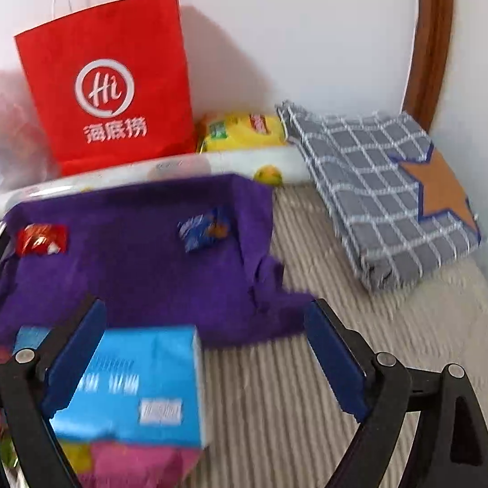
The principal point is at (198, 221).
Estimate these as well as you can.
Prompt: Determine the 3D coordinates of the yellow packet in the camera frame, defined as x right, y down, z forward, and express them in inches.
Response: (2.1, -5.8, 16.2)

Prompt: Suppose the camera sits at the origin with axes x right, y down, z forward. Where, in inches, is the blue-wrapped snack?
Response: (0.0, 0.2, 12.0)

